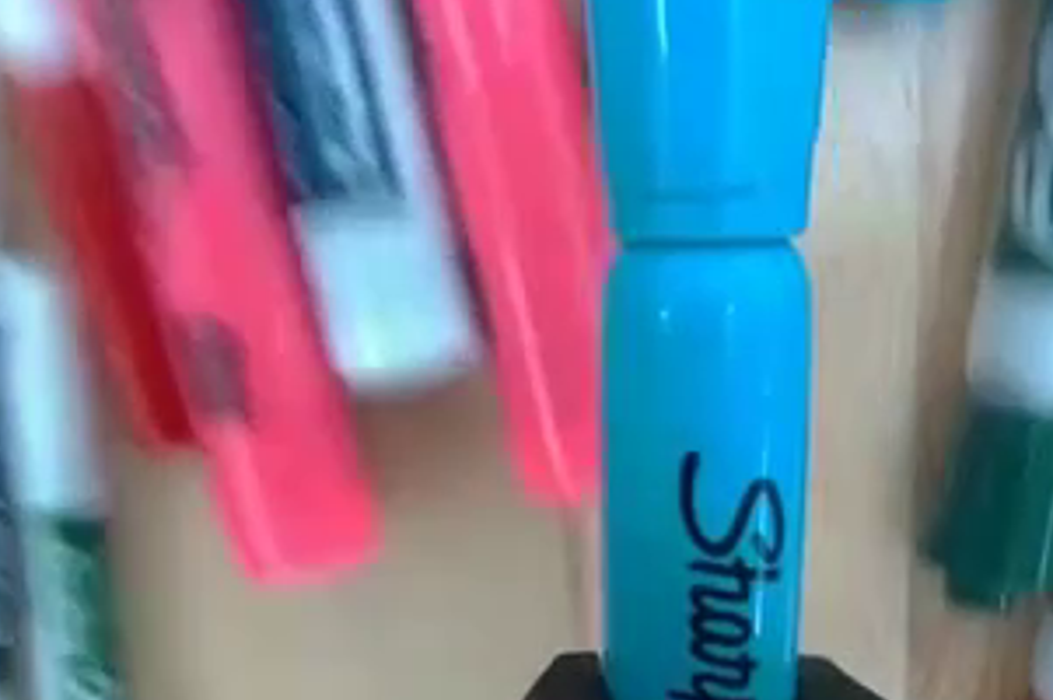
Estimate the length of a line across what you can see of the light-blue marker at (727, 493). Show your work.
Actual span ≈ 1.6 cm
Opposite edges: (603, 493), (806, 493)
Span in pixels = 806 − 603 = 203 px
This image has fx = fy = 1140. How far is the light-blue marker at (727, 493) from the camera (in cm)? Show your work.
Depth = focal length × actual span / span in pixels = 1140 × 1.6 / 203 = 9.0 cm
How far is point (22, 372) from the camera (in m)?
0.137
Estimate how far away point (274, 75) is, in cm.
12.2
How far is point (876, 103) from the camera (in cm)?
13.9
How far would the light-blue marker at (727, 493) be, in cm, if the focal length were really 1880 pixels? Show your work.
Depth = focal length × actual span / span in pixels = 1880 × 1.6 / 203 = 14.8 cm
